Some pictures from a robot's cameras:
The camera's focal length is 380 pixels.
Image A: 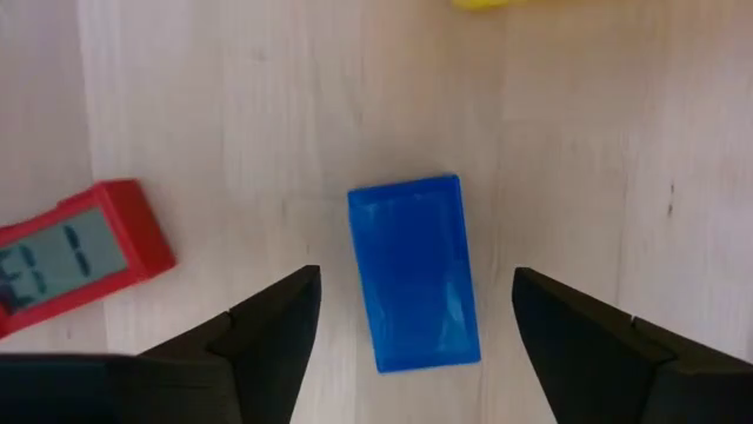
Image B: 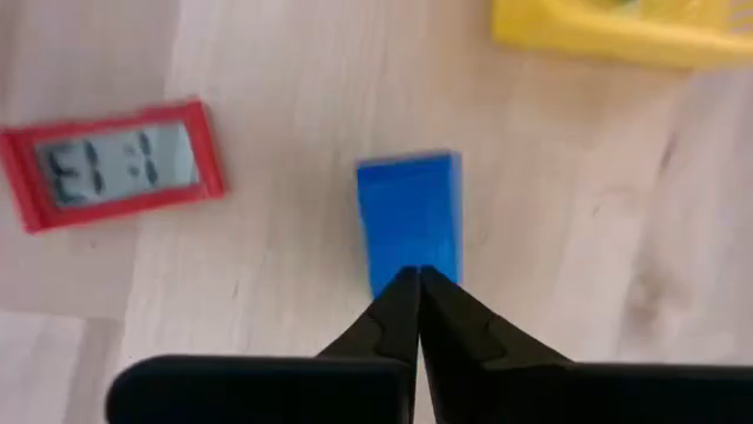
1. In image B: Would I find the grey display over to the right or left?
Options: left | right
left
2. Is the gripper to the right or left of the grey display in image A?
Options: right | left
right
